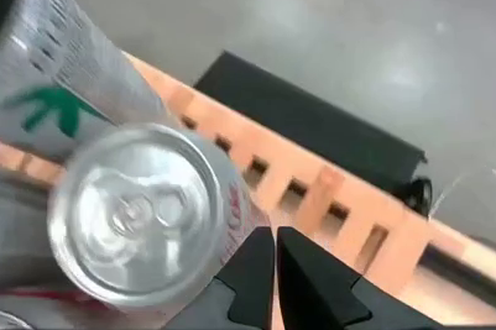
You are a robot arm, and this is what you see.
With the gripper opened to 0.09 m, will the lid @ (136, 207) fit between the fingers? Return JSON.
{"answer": true}
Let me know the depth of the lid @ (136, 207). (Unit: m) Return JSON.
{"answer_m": 0.115}
